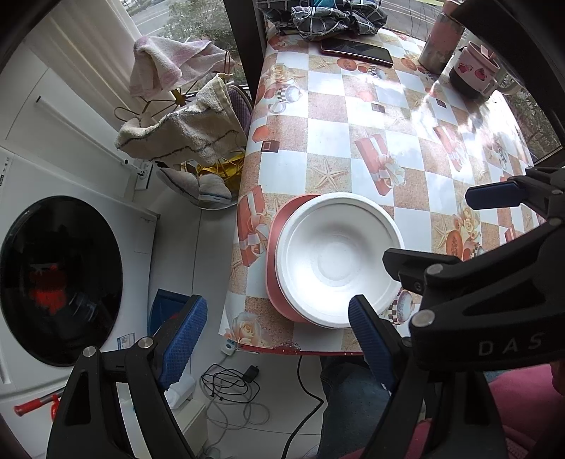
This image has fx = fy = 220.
**Tell me the distance from the camera to point x=224, y=226. A rough figure will do. Spell it out.**
eighty-seven centimetres

**Is point x=314, y=384 or point x=230, y=129 the nearer one?**
point x=230, y=129

**What depth does the camera see point x=335, y=133 at? A rough figure will do. Spell it out.**
twenty-nine centimetres

